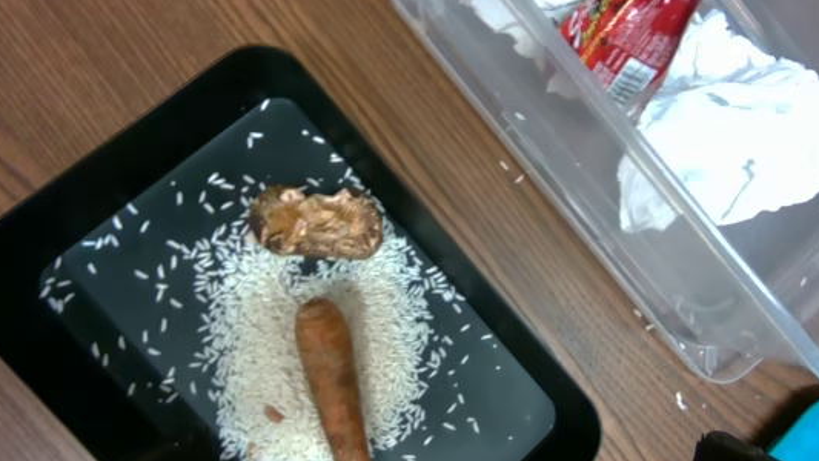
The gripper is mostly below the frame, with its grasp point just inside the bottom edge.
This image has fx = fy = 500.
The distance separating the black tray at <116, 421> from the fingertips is 22.5 cm.
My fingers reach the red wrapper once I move 9.3 cm to the right, 7.4 cm up and 24.6 cm forward.
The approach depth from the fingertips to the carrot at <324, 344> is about 13.1 cm.
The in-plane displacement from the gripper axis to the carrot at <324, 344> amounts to 6.4 cm to the left and 6.4 cm down.
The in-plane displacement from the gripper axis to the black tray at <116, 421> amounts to 16.7 cm to the left and 9.9 cm down.
